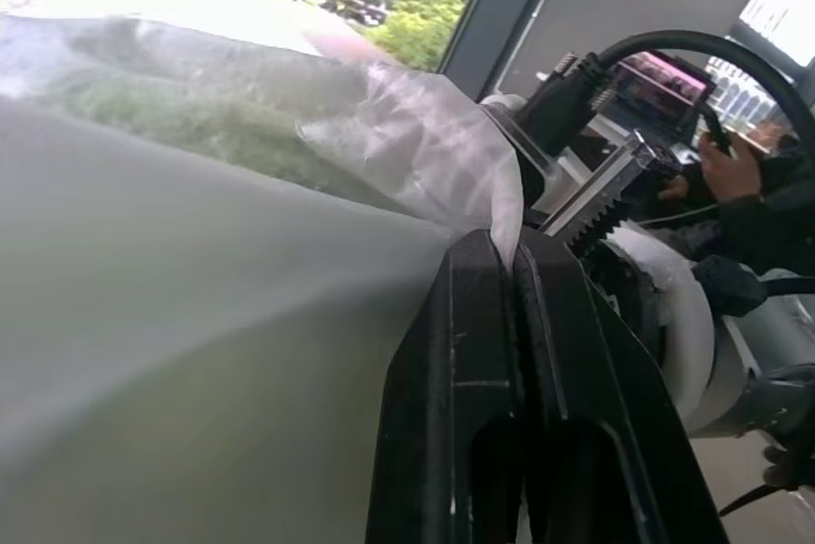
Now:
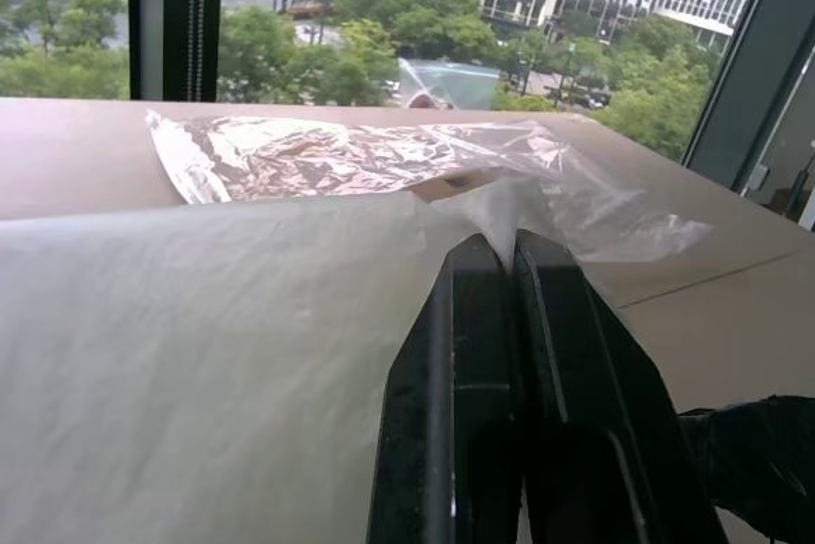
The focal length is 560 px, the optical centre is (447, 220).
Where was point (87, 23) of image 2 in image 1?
out of view
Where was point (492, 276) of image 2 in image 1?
on the gripper
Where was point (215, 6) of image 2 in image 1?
out of view
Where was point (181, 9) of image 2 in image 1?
out of view
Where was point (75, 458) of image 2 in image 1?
out of view
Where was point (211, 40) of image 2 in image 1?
out of view
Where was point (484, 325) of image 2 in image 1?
on the gripper
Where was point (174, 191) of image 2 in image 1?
out of view
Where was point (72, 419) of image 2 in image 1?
out of view
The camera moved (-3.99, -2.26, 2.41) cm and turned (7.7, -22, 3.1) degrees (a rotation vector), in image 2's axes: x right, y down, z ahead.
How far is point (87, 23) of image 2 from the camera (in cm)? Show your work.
Match in image 1: out of view, so can't triangulate
Estimated depth ≈ 93.7 cm
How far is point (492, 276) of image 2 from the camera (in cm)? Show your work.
Match in image 1: it moves with the camera, so can't triangulate
Estimated depth ≈ 8.0 cm
